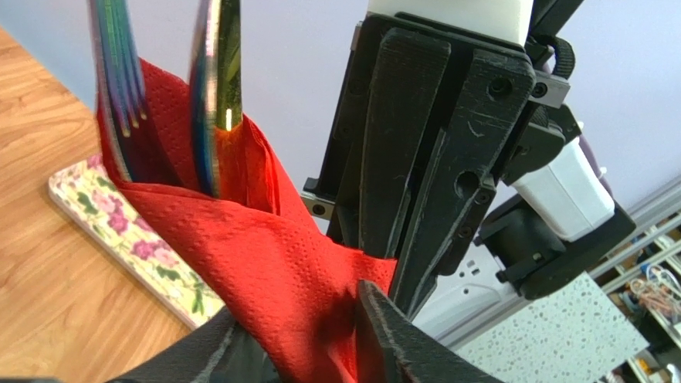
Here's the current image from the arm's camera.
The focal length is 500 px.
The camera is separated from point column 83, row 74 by 32.1 inches.
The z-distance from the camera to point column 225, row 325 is 4.0 inches.
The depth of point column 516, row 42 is 7.1 inches.
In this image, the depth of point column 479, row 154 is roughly 6.9 inches.
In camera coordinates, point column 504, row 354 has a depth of 97.2 inches.
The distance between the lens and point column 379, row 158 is 6.9 inches.
